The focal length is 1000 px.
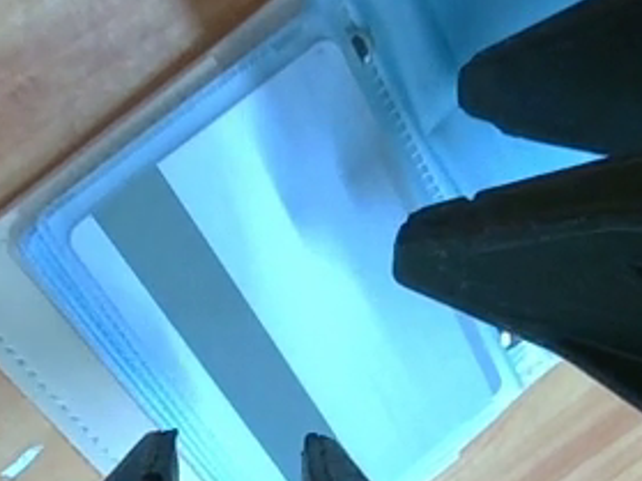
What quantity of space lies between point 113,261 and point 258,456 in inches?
2.07

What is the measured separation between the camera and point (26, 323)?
0.163 metres

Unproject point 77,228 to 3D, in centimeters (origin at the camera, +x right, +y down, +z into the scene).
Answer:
(-3.8, -0.2, 15.4)

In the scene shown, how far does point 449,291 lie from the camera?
153 mm

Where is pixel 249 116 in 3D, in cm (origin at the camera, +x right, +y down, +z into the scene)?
(-1.2, -2.0, 16.5)

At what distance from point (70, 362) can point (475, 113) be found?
83 mm

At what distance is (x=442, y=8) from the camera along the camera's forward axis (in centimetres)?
17.9

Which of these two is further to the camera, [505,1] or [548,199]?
[505,1]

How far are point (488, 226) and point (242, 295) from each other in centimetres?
5.3

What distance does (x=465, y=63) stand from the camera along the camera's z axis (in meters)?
0.178

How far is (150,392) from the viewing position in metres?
0.174

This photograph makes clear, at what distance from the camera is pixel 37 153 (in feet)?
0.515

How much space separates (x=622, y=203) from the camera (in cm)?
12.4

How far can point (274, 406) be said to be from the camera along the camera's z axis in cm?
18.6

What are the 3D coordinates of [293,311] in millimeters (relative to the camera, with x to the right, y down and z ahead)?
(-6, 13, 182)

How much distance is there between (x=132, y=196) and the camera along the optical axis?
0.515ft

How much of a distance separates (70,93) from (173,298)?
3.8cm

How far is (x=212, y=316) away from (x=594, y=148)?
2.81 inches

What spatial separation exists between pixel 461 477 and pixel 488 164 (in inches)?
2.93
